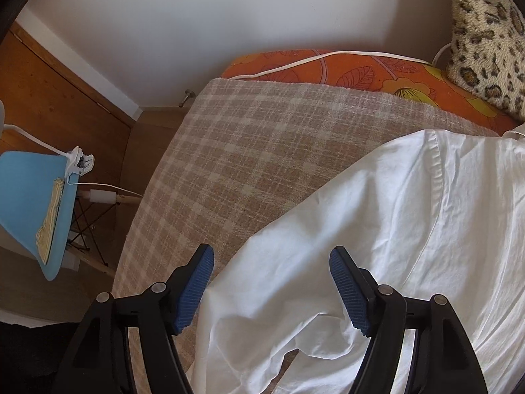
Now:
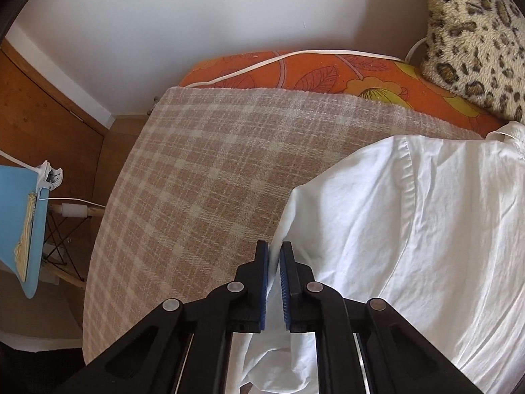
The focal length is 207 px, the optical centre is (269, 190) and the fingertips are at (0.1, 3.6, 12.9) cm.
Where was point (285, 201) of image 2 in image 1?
[334, 181]
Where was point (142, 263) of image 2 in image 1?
[187, 241]
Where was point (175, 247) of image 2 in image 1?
[226, 223]
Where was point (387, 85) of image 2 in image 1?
[417, 86]
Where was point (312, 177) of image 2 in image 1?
[357, 162]
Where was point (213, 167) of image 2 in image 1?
[265, 151]
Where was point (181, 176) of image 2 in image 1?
[232, 159]
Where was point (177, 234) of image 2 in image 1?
[228, 211]
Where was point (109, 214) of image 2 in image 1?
[150, 195]
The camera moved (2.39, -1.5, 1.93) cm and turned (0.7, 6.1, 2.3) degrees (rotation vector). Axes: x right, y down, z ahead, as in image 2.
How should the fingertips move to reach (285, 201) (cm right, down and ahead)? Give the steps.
Match in image 1: (334, 181)
Lens distortion: too large to triangulate
Depth by eye ≈ 15.0 cm
Right of the camera = (x - centre x) · depth / focal length = (285 - 269) · 15.0 / 207 = 1.2 cm
Down from the camera = (y - centre y) · depth / focal length = (201 - 190) · 15.0 / 207 = 0.8 cm
Offset = (right, down, depth) - fingertips = (1.2, 0.8, 15.0) - (0.1, 3.6, 12.9) = (1.1, -2.8, 2.1) cm
Would the fingertips close on that exact spot? no
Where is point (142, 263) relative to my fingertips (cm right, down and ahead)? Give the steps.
Match in image 1: (187, 241)
Lens distortion: too large to triangulate
Depth by eye ≈ 17.1 cm
Right of the camera ≈ -12.9 cm
Down from the camera ≈ 7.4 cm
Offset = (right, down, depth) - fingertips = (-12.9, 7.4, 17.1) - (0.1, 3.6, 12.9) = (-13.0, 3.8, 4.2) cm
Would the fingertips close on that exact spot? no
